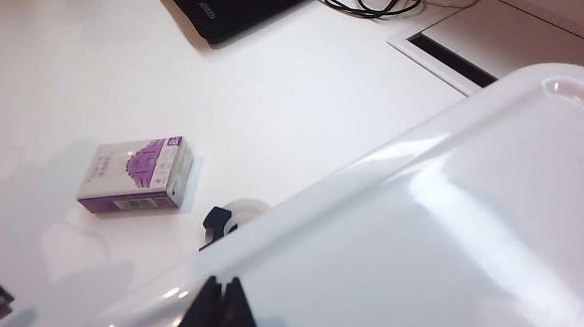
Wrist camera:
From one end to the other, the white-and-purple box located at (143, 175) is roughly 3.2 inches.
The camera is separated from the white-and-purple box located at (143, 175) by 13.6 inches.
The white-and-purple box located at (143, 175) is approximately 2.2 inches in width.
